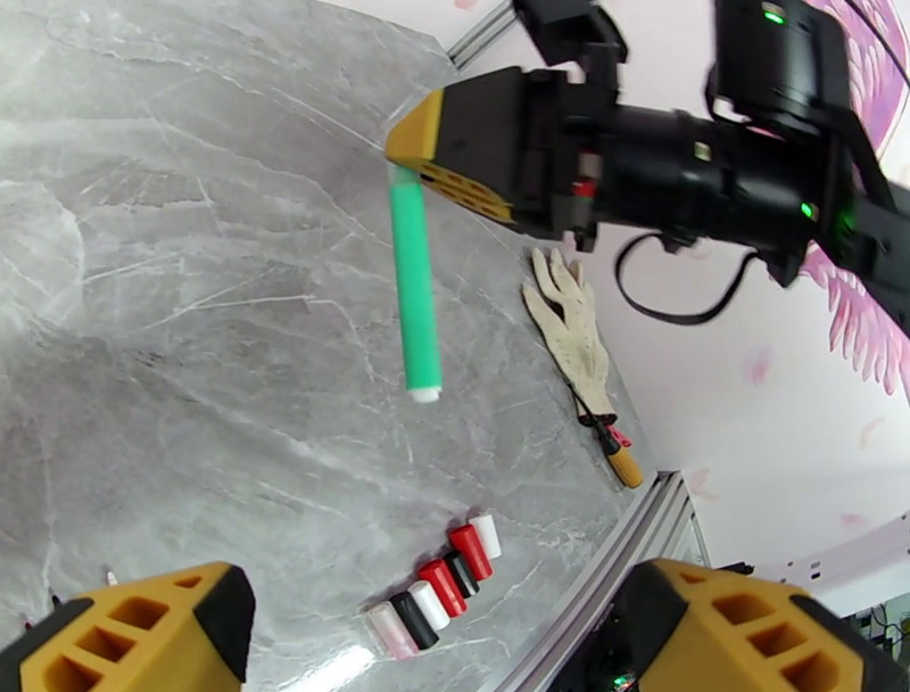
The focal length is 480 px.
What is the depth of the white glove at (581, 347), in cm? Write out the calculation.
Physical span ≈ 20.1 cm
Endpoints: (537, 250), (612, 414)
Span in pixels = √((612 - 537)² + (414 - 250)²) = 180 px
Depth = focal length · physical span / span in pixels = 480 · 20.1 / 180 = 53.6 cm
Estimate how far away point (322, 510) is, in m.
0.255
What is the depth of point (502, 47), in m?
0.620
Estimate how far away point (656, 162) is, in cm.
16.4
